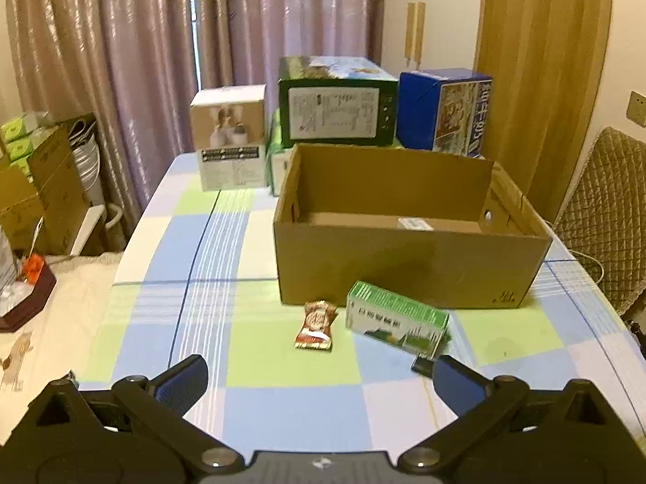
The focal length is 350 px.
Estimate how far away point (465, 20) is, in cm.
66.9
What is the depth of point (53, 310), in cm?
76.7
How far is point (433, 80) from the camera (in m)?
0.538
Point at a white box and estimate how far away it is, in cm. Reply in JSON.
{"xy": [231, 138], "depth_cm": 58.7}
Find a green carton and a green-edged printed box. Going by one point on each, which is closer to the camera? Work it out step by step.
Green carton: pixel (398, 321), depth ≈ 37.3 cm
Green-edged printed box: pixel (338, 103), depth ≈ 53.5 cm
Depths: 37.3 < 53.5
Closer to the camera: green carton
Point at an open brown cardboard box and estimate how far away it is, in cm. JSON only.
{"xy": [405, 267], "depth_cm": 39.4}
